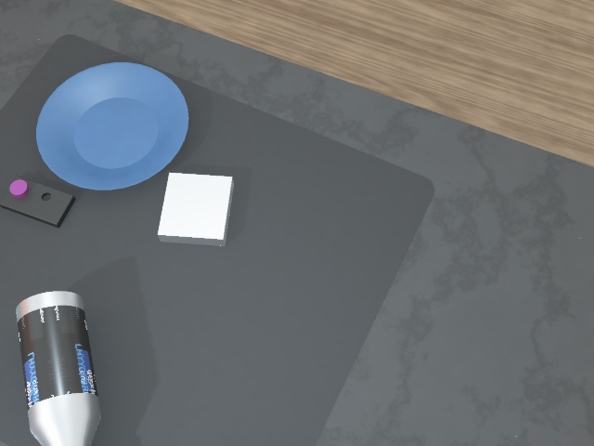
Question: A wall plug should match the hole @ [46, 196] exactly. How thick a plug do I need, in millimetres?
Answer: 11

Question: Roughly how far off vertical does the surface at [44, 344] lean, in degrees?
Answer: 86

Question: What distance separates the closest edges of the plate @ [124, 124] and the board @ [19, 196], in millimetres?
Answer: 14

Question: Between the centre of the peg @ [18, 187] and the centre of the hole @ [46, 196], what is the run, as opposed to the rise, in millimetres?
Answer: 31

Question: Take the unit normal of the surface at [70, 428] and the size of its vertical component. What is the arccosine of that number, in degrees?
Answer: 35

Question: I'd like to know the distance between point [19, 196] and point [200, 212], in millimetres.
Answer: 200

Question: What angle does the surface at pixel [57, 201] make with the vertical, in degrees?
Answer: 90

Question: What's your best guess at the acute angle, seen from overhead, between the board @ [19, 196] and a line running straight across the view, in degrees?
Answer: 21

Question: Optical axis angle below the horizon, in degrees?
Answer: 63

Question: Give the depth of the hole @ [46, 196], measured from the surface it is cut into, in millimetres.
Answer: 5

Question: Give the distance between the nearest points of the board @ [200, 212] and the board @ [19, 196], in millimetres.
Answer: 101

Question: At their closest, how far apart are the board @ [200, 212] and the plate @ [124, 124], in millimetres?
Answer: 8

